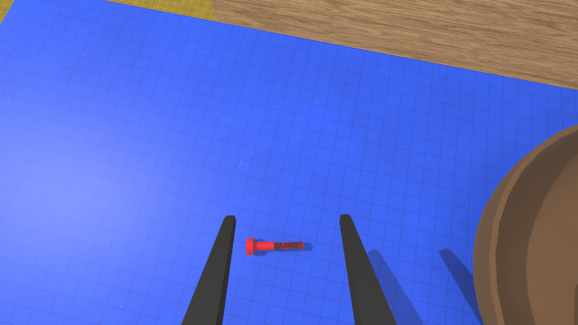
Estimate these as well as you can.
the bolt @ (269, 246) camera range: 7.6 inches
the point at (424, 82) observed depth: 9.4 inches
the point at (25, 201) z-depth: 8.2 inches
